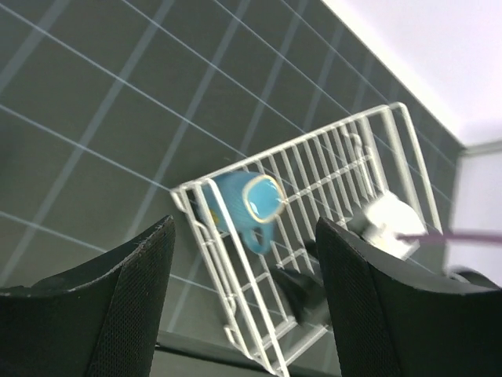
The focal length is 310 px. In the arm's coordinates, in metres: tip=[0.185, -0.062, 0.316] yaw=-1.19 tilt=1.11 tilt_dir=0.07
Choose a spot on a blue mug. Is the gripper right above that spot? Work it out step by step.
Blue mug: at (253, 196)
Spot straight below the gripper: (127, 232)
Error right in the image ≈ 0.103 m
Error up in the image ≈ 0.039 m
Image right, in the arm's axes = (cos(yaw), sin(yaw)) = (cos(-1.19), sin(-1.19)) = (0.372, -0.928)
Image up, in the arm's axes = (-sin(yaw), cos(yaw)) = (0.928, 0.372)
Move = error right × image right + error up × image up = 0.103 × (0.372, -0.928) + 0.039 × (0.928, 0.372) = (0.075, -0.081) m
New position = tip + move = (0.185, -0.062) + (0.075, -0.081) = (0.260, -0.143) m
Distance to move = √(0.075² + (-0.081)²) = 0.110 m
Lined up (within 0.02 m)? 0.110 ≥ 0.02, so no
